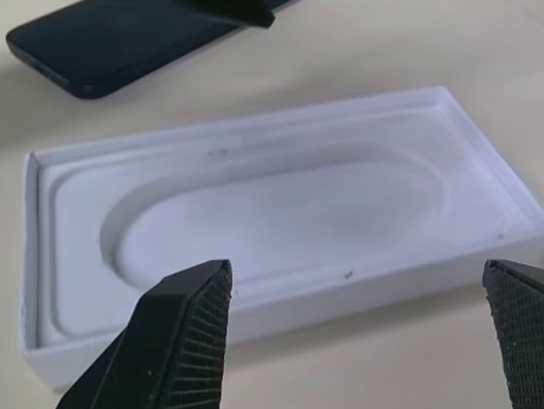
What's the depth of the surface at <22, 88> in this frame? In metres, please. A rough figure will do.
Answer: The camera is 0.29 metres from the surface at <22, 88>.
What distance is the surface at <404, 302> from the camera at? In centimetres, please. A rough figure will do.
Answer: Looks like 18 centimetres.
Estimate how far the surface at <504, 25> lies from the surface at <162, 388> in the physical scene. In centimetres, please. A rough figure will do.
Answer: Roughly 31 centimetres.
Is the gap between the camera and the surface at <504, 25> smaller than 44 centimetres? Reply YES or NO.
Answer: YES
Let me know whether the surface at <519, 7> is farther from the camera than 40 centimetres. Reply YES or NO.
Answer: NO
